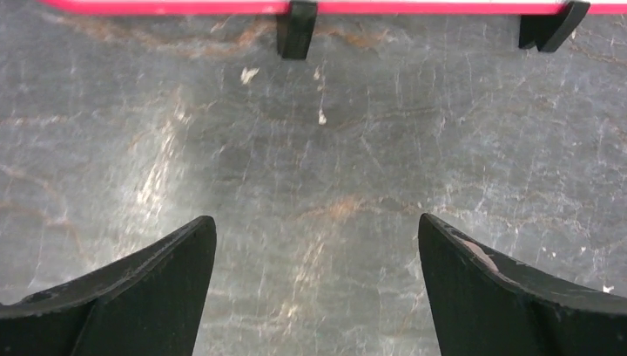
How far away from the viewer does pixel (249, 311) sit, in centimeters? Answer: Pixel (249, 311) is at a depth of 23.3 centimeters.
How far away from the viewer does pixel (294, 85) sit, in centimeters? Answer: Pixel (294, 85) is at a depth of 21.4 centimeters.
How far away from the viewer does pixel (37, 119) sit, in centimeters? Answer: Pixel (37, 119) is at a depth of 19.1 centimeters.
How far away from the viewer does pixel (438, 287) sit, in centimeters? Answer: Pixel (438, 287) is at a depth of 12.3 centimeters.
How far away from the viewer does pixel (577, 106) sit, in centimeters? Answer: Pixel (577, 106) is at a depth of 25.4 centimeters.
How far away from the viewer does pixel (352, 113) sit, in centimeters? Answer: Pixel (352, 113) is at a depth of 22.3 centimeters.
